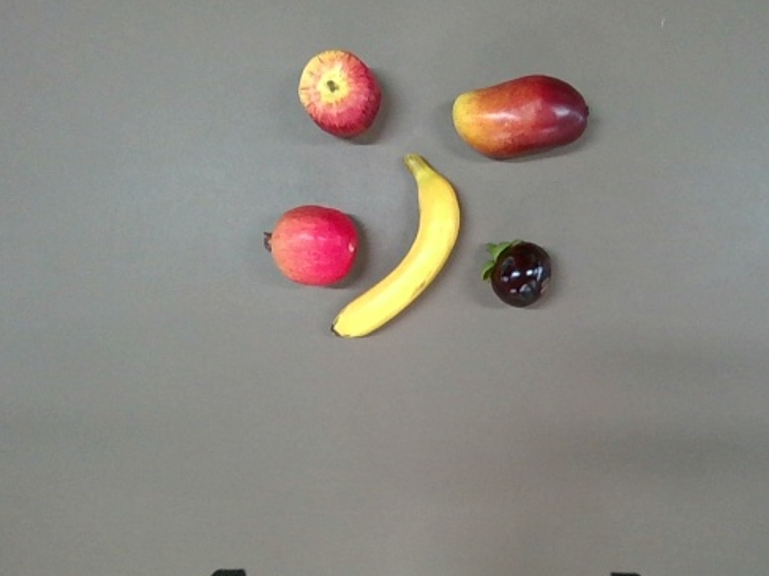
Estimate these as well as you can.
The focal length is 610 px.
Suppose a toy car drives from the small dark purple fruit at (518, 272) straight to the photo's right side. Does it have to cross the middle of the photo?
No.
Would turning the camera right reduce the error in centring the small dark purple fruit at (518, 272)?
Yes.
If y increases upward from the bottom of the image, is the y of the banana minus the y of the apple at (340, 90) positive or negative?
Negative.
